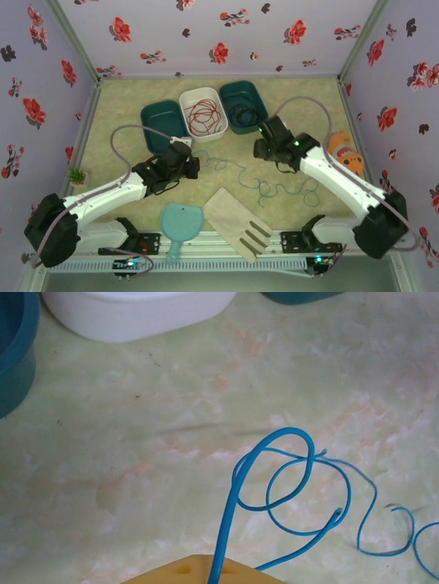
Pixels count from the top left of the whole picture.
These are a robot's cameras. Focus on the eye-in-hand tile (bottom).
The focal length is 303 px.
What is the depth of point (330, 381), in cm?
27.2
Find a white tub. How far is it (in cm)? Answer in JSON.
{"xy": [140, 313], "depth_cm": 17.0}
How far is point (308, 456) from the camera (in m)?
0.239
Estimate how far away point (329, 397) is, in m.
0.266
